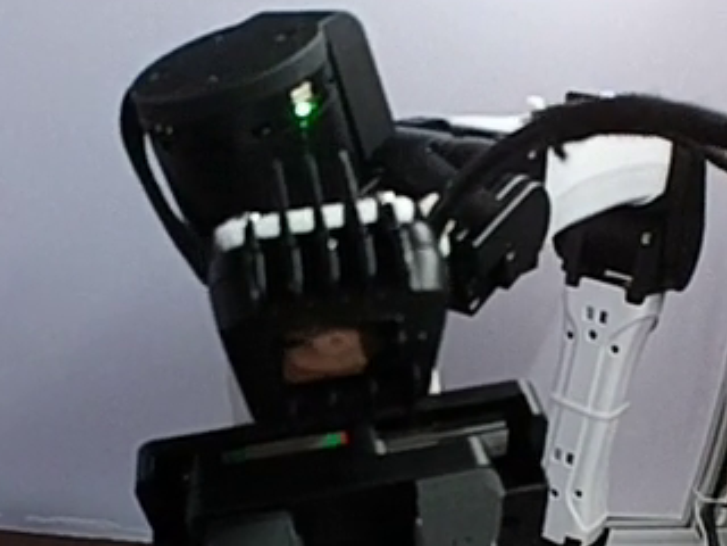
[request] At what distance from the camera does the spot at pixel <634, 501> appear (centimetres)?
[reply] Approx. 80.1 centimetres.
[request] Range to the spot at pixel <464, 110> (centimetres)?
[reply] Approx. 68.4 centimetres.
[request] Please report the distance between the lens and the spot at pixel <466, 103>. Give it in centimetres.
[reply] Approx. 68.1 centimetres.
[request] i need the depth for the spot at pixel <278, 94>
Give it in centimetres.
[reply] Approx. 19.9 centimetres.
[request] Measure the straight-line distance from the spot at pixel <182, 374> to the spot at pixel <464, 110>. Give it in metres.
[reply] Approx. 0.369 metres.
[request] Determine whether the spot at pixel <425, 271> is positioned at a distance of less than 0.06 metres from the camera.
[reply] No.
